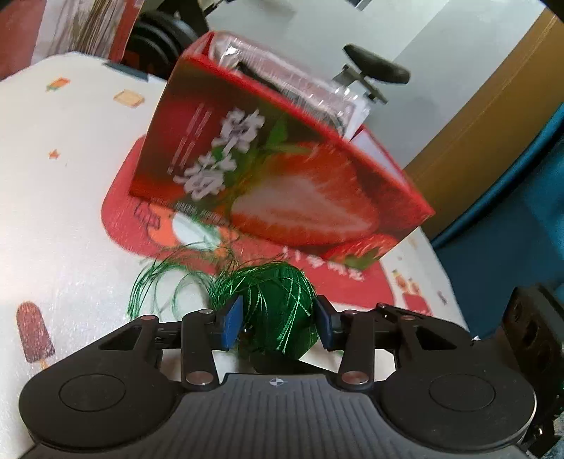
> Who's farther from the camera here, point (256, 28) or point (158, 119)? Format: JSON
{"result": "point (256, 28)"}
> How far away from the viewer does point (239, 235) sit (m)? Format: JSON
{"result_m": 0.254}
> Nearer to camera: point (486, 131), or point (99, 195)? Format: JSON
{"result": "point (99, 195)"}
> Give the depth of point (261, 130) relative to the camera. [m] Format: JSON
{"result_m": 0.178}
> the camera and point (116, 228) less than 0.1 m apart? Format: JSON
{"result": false}
